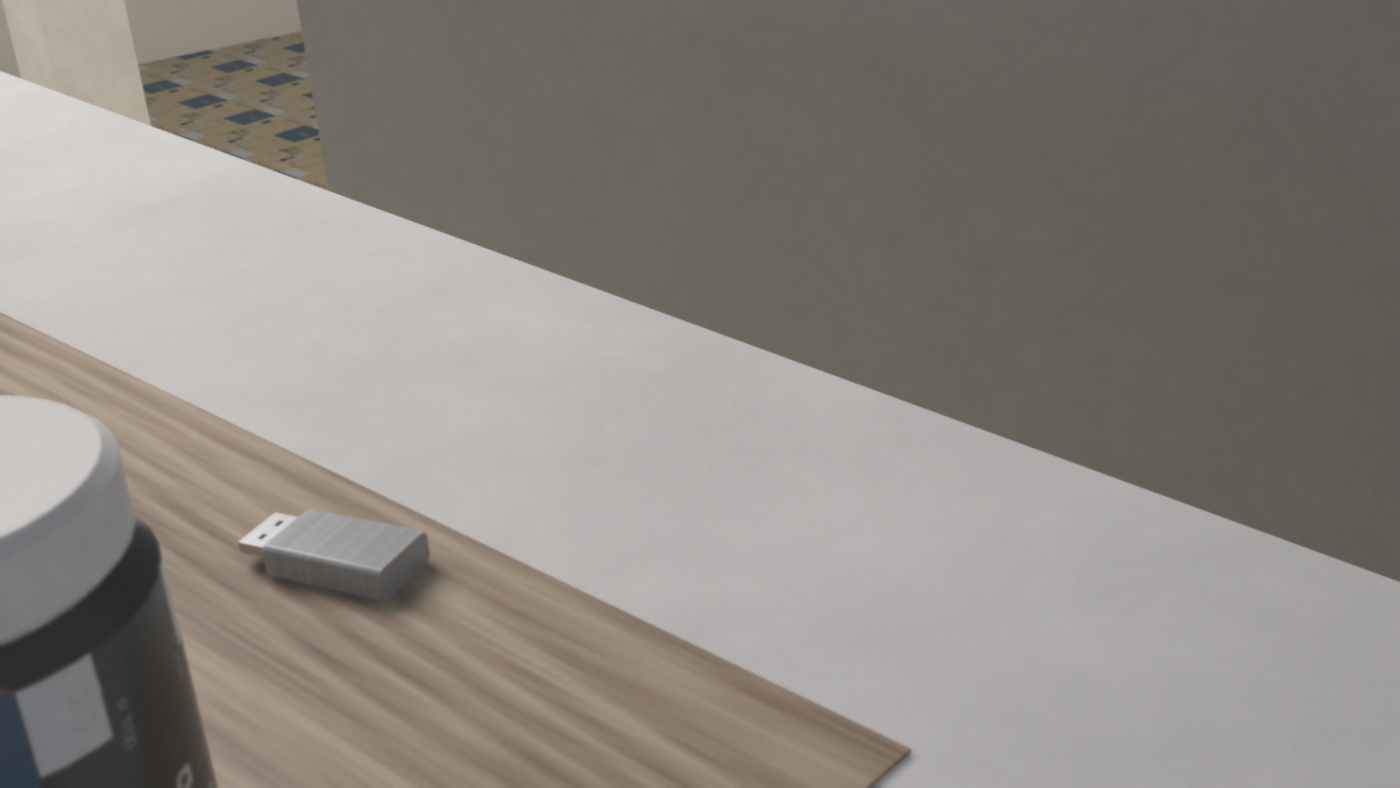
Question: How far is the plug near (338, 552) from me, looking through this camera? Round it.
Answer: I'd say 38 centimeters.

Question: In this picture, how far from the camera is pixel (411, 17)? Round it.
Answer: Approximately 96 centimeters.

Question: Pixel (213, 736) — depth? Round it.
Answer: Estimated at 34 centimeters.

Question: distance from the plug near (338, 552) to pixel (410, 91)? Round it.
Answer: 65 centimeters or so.

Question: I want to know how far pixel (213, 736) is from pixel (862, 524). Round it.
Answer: About 15 centimeters apart.

